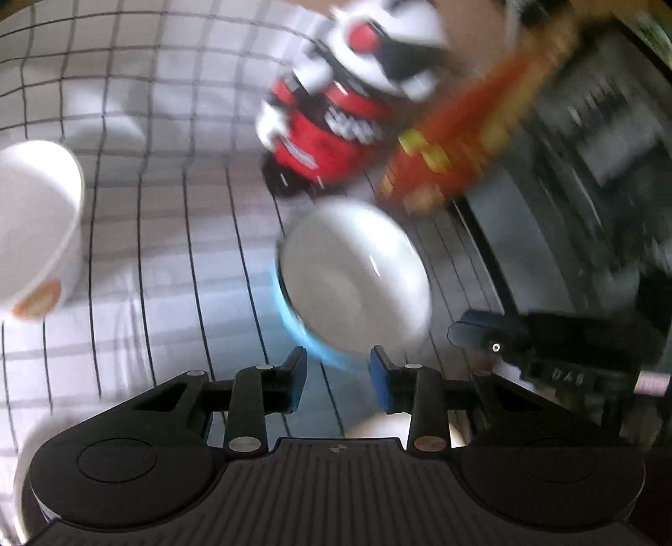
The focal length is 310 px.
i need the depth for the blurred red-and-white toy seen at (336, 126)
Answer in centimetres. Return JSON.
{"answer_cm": 23.2}

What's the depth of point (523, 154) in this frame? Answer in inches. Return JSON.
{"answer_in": 13.6}

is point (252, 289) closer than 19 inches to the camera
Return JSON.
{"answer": true}

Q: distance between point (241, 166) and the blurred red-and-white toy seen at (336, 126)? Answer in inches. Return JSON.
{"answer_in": 5.5}

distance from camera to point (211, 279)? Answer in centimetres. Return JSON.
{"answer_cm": 26.6}

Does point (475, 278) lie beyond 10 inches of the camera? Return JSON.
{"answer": true}

